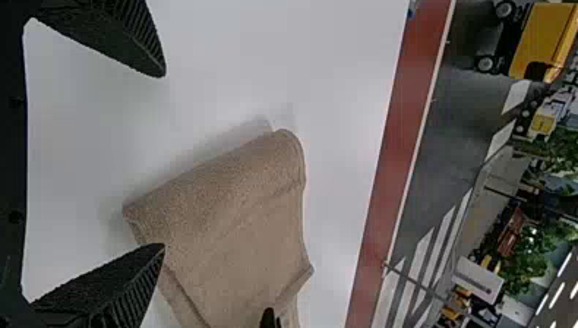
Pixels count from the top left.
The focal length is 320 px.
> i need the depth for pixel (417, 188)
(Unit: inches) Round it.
I'd say 139in.
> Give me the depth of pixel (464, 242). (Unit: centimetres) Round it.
683cm.
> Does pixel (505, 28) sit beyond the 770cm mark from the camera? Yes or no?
no
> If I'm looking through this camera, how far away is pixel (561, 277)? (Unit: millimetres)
Its depth is about 8340mm.
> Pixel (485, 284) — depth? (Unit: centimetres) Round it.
That's 640cm.
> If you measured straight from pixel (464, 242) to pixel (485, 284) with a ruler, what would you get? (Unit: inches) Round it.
I'd say 35in.
